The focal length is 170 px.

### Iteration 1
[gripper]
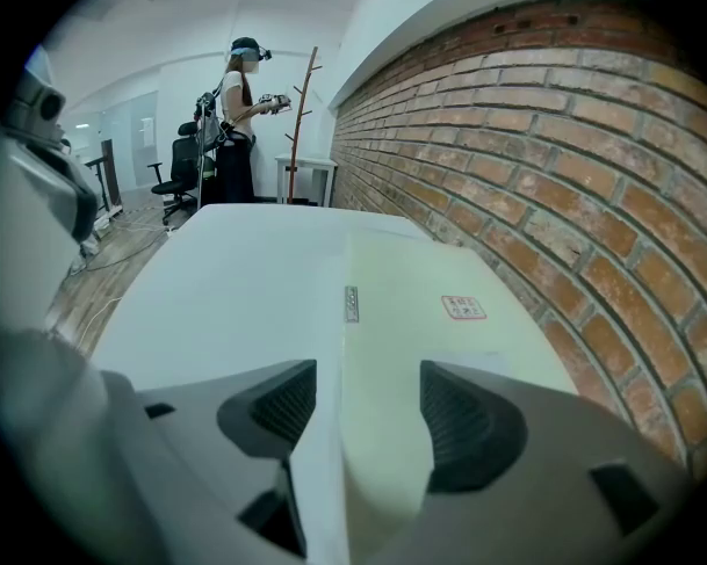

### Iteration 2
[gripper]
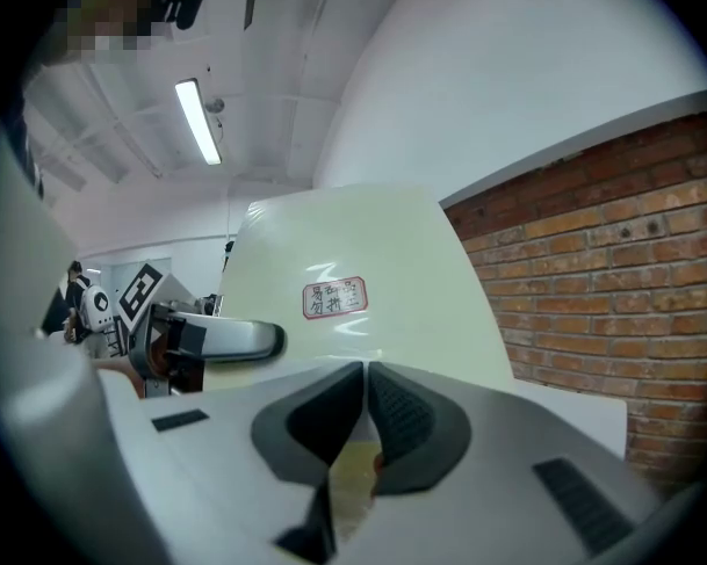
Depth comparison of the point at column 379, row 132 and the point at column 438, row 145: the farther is the point at column 379, row 132.
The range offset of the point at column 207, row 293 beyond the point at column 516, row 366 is 75.6 inches.
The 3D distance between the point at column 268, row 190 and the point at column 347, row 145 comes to 83.6 inches.
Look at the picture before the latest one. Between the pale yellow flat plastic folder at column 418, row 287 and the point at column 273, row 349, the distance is 5.7 inches.
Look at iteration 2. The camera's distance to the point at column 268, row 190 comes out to 108.1 inches.
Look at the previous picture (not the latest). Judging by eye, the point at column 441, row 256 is 7.2 inches from the camera.
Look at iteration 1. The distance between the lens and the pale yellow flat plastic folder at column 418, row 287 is 5.5 inches.
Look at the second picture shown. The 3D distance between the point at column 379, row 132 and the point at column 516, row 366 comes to 52.4 inches.
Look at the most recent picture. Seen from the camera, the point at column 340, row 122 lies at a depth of 55.4 inches.
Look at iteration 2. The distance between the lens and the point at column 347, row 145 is 50.7 inches.
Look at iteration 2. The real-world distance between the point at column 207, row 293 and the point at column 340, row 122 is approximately 118.5 inches.
